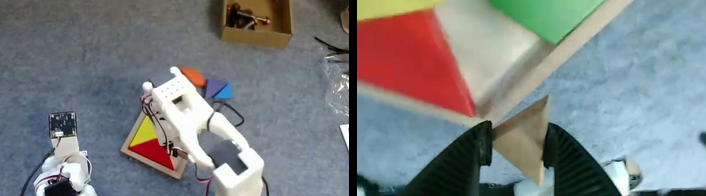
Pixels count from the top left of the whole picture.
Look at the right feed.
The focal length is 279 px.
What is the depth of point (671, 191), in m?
0.32
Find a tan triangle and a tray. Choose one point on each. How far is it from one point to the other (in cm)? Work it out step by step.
Tan triangle: pixel (524, 128), depth ≈ 11.4 cm
Tray: pixel (597, 23), depth ≈ 11.6 cm
Gap across the image ≈ 5.3 cm
Depth gap = 11.6 - 11.4 = 0.2 cm
Distance = √(gap across the image² + depth gap²) = √(5.3² + 0.2²) = 5.3 cm
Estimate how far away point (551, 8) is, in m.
0.11
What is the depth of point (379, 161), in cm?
18.8
